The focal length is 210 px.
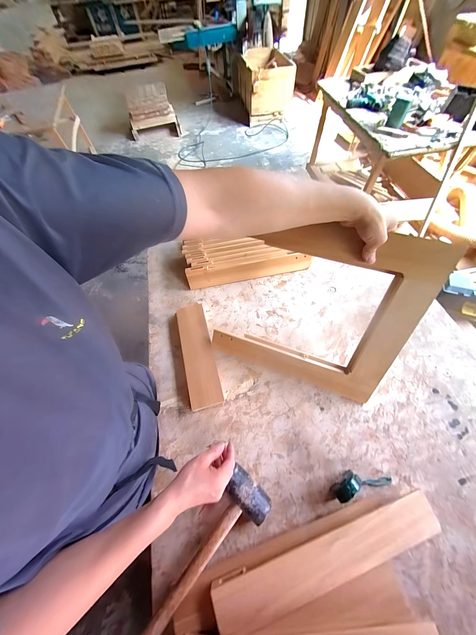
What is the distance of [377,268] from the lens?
0.424 metres

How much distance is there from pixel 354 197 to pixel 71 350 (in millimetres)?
435

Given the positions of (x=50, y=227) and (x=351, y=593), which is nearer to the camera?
(x=50, y=227)

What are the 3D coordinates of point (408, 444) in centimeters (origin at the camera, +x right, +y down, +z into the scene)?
(41.6, 30.8, 50.7)

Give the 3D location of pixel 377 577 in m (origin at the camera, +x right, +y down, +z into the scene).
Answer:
(0.265, 0.495, 0.397)

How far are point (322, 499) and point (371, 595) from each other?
144 mm

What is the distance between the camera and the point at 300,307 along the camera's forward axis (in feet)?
2.303

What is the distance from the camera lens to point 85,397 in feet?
0.895

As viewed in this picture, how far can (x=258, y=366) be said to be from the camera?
1.997 feet

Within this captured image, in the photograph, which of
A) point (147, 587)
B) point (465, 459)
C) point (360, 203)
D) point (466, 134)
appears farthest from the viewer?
point (466, 134)

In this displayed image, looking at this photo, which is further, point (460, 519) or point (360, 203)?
point (460, 519)

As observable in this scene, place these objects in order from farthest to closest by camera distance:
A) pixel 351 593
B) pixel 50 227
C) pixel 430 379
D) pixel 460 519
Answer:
pixel 430 379
pixel 460 519
pixel 351 593
pixel 50 227

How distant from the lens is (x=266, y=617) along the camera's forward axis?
0.367 meters

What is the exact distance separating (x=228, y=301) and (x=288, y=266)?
0.257m

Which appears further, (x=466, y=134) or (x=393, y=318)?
(x=466, y=134)

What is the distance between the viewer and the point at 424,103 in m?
1.445

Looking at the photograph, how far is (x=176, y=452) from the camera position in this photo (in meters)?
0.516

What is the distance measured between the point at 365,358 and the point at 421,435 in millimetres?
244

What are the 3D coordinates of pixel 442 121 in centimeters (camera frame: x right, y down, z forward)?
(126.5, -120.9, 128.5)

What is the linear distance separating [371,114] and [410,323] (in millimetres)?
1799

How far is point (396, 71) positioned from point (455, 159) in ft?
2.867

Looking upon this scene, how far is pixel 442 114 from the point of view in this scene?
129.5 cm

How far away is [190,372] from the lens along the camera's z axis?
60.9 cm
